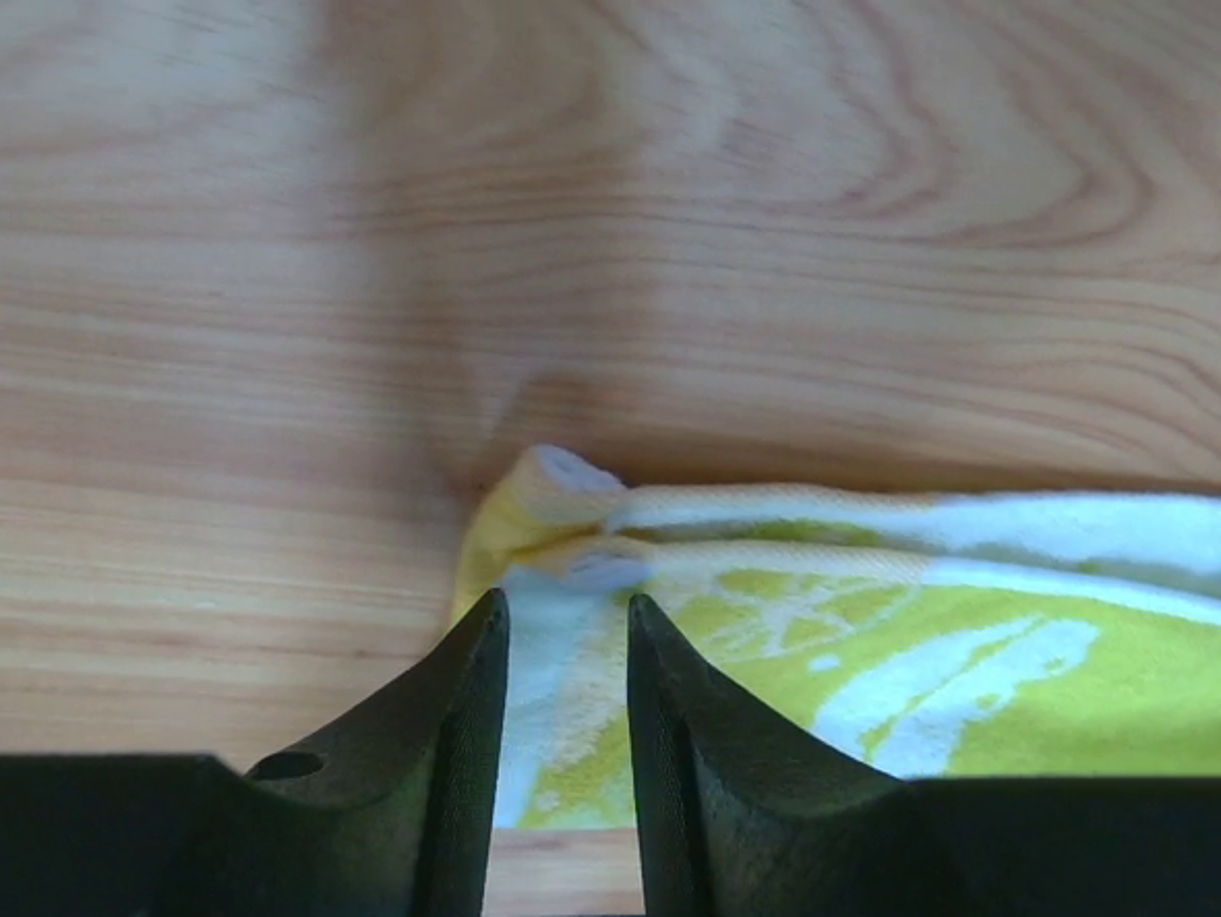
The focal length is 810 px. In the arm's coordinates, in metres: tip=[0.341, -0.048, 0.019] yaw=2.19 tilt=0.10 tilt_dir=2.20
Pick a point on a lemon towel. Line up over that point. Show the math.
Lemon towel: pixel (1006, 632)
Where the gripper would land: (565, 607)
Gap right in the picture: about 0.097 m
Gap up in the picture: about -0.025 m
Picture right, in the arm's axes = (cos(yaw), sin(yaw)) = (cos(2.19), sin(2.19)) = (-0.580, 0.814)
Picture up, in the arm's axes = (-sin(yaw), cos(yaw)) = (-0.814, -0.580)
Move = gap right * picture right + gap up * picture up = 0.097 * (-0.580, 0.814) + (-0.025) * (-0.814, -0.580) = (-0.036, 0.093) m
New position = tip + move = (0.341, -0.048) + (-0.036, 0.093) = (0.305, 0.045) m
Length of the move = sqrt((-0.036)^2 + 0.093^2) = 0.100 m
Lined up before the move (within 0.02 m)? 0.100 >= 0.02, so no
